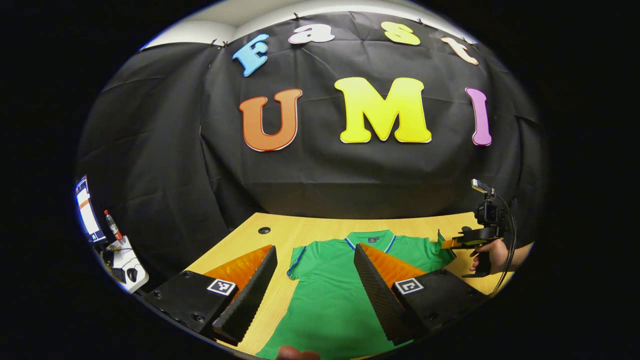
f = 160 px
Which object, pixel 277,127 or pixel 223,186, has more distance to the camera? Tell me briefly.

In this photo, of pixel 277,127 and pixel 223,186, the more distant one is pixel 223,186.

Given pixel 339,87 and pixel 235,98, return the one farther from the camera. Tell me briefly.

Measured from the camera, the farther of pixel 339,87 and pixel 235,98 is pixel 235,98.

How far does pixel 339,244 lie from the point of view of this shot? Round it. Tell me briefly.

Relative to the camera, pixel 339,244 sits at a depth of 0.46 meters.

How far is pixel 223,186 away from pixel 339,87? Round it. Tell me briefly.

As the crow flies, pixel 223,186 to pixel 339,87 is 0.72 meters.

Please give distance of pixel 277,127 from pixel 202,88. Round it. Tell me briefly.

Taking depth into account, pixel 277,127 and pixel 202,88 are 0.57 meters apart.

